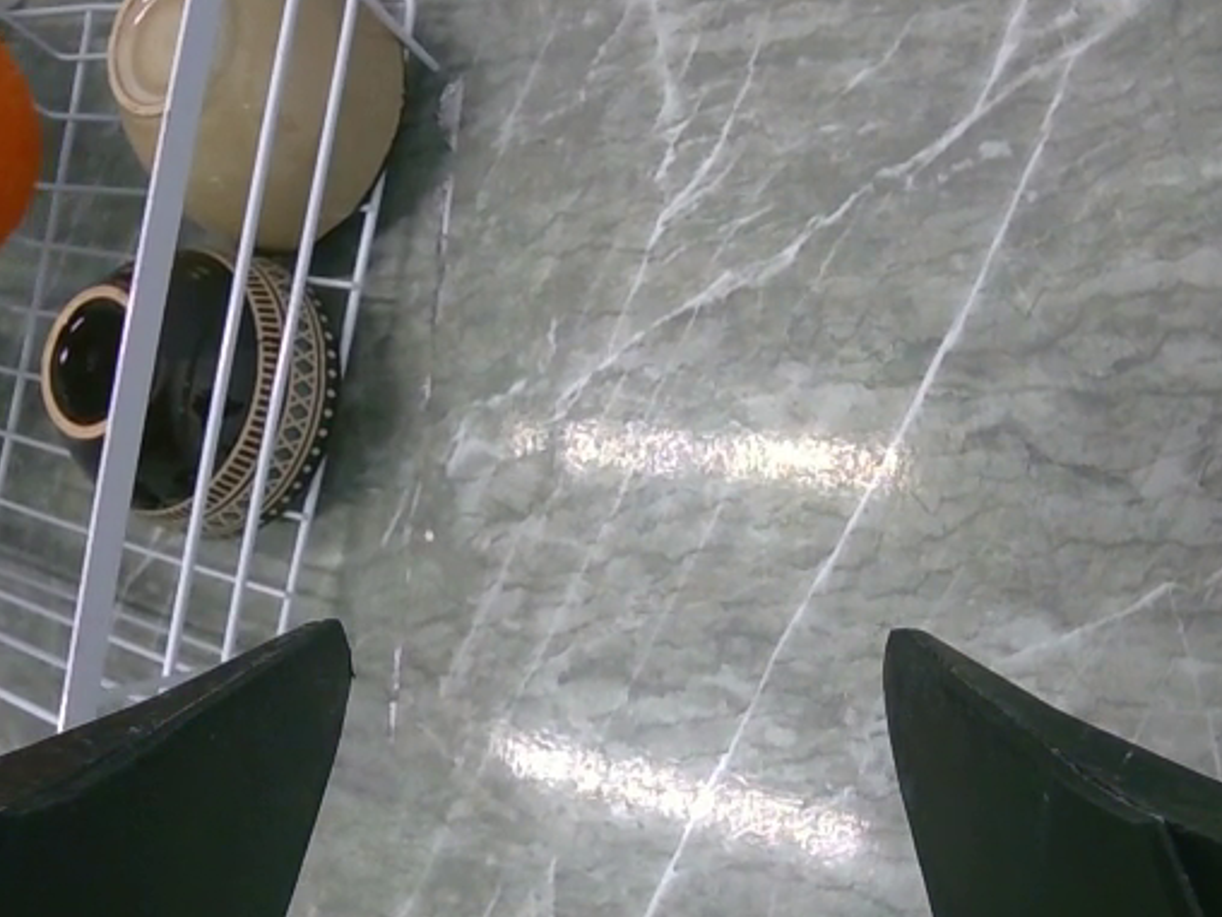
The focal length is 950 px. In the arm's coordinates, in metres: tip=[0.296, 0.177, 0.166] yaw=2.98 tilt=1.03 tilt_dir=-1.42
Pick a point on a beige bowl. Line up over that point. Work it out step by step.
Beige bowl: pixel (140, 49)
Where the gripper would land: (865, 629)
Error right in the picture ≈ -0.225 m
Error up in the picture ≈ 0.201 m
Picture right, in the arm's axes = (cos(yaw), sin(yaw)) = (cos(2.98), sin(2.98)) = (-0.987, 0.161)
Picture up, in the arm's axes = (-sin(yaw), cos(yaw)) = (-0.161, -0.987)
Move = error right × picture right + error up × picture up = -0.225 × (-0.987, 0.161) + 0.201 × (-0.161, -0.987) = (0.190, -0.235) m
Target = tip + move = (0.296, 0.177) + (0.190, -0.235) = (0.486, -0.058) m
Distance to move = √(0.190² + (-0.235)²) = 0.302 m
Lined up before moving (within 0.02 m)? 0.302 ≥ 0.02, so no
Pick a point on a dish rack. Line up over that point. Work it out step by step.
Dish rack: pixel (25, 607)
Where the gripper would land: (865, 629)
Error right in the picture ≈ -0.414 m
Error up in the picture ≈ 0.006 m
Picture right, in the arm's axes = (cos(yaw), sin(yaw)) = (cos(2.98), sin(2.98)) = (-0.987, 0.161)
Picture up, in the arm's axes = (-sin(yaw), cos(yaw)) = (-0.161, -0.987)
Move = error right × picture right + error up × picture up = -0.414 × (-0.987, 0.161) + 0.006 × (-0.161, -0.987) = (0.408, -0.073) m
Target = tip + move = (0.296, 0.177) + (0.408, -0.073) = (0.704, 0.104) m
Distance to move = √(0.408² + (-0.073)²) = 0.414 m
Lined up before moving (within 0.02 m)? 0.414 ≥ 0.02, so no
